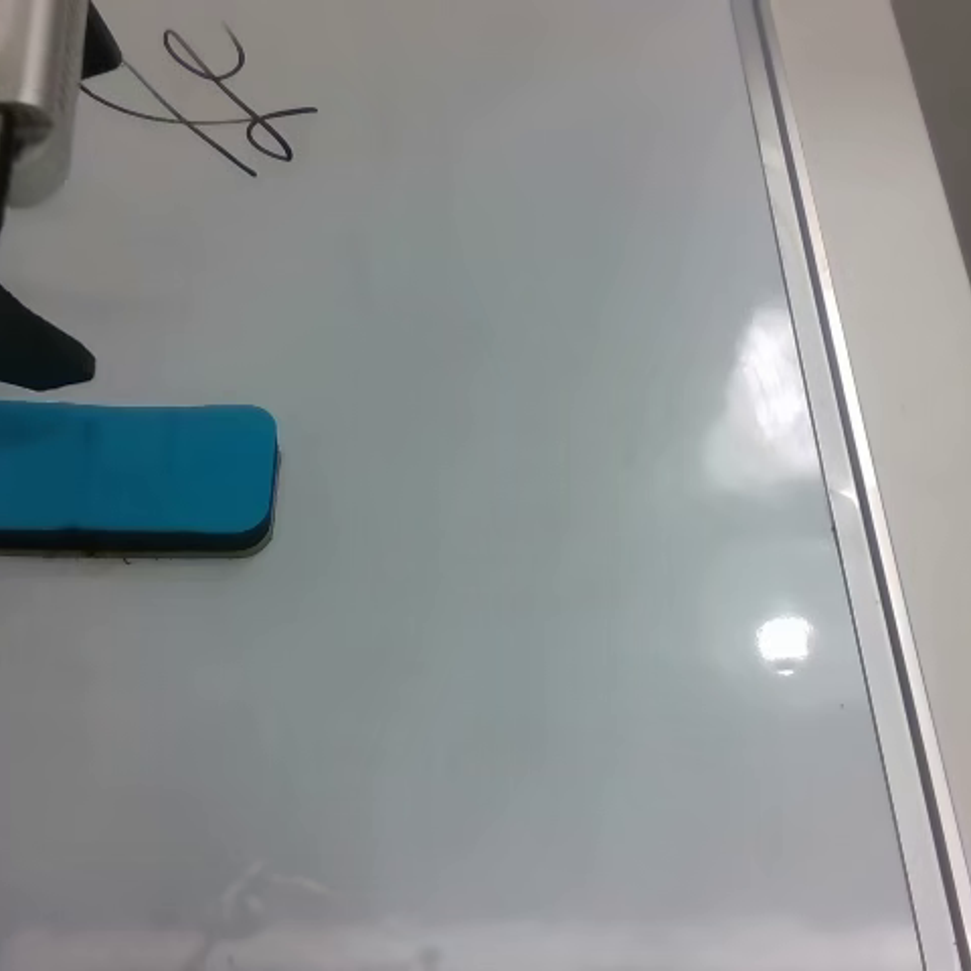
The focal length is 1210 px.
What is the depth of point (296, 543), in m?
0.394
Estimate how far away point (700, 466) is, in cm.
42.3
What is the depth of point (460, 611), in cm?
38.4
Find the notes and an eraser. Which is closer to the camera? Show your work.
Notes: pixel (221, 100), depth ≈ 51.3 cm
Eraser: pixel (94, 474), depth ≈ 37.7 cm
Comparison: 37.7 < 51.3
Closer: eraser
